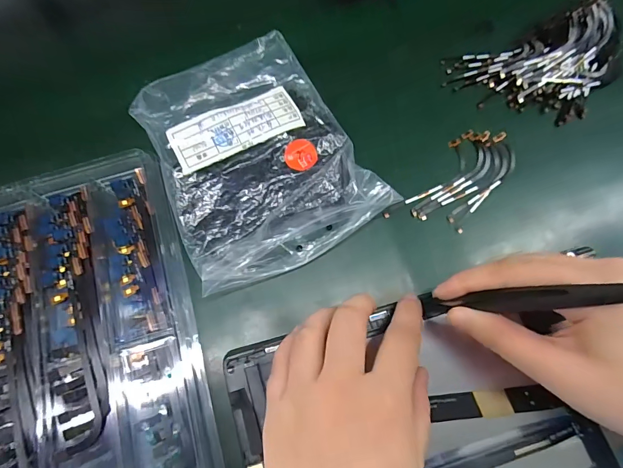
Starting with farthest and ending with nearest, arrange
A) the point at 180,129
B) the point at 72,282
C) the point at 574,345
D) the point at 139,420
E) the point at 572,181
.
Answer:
1. the point at 572,181
2. the point at 180,129
3. the point at 72,282
4. the point at 139,420
5. the point at 574,345

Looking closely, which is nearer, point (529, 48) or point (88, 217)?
point (88, 217)

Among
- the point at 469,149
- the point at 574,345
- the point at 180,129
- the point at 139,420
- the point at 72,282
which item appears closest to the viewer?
the point at 574,345

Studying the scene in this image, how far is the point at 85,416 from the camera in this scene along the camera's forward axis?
0.205 m

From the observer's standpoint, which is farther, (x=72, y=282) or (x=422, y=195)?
(x=422, y=195)

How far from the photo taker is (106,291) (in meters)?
0.229

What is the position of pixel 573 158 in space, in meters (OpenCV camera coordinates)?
(0.348, -0.101, 0.503)

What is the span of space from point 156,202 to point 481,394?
244mm

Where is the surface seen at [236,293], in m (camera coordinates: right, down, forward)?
(-0.052, 0.041, 0.240)

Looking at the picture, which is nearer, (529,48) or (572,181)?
(529,48)

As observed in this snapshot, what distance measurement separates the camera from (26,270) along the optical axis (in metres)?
0.231

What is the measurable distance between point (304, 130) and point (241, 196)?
0.070 metres

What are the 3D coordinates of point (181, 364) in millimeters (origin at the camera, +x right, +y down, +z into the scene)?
(-83, 82, 220)

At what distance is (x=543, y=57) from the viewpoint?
30.0 centimetres

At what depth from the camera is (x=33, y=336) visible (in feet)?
0.701

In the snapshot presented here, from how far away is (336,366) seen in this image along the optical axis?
172 mm

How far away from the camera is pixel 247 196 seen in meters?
0.252

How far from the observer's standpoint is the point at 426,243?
0.261 m

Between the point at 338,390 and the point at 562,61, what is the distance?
0.310m

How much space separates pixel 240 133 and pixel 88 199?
0.399 feet

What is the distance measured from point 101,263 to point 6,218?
7.9 centimetres

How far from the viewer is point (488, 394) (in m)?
0.211

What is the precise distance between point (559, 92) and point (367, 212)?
0.191 m
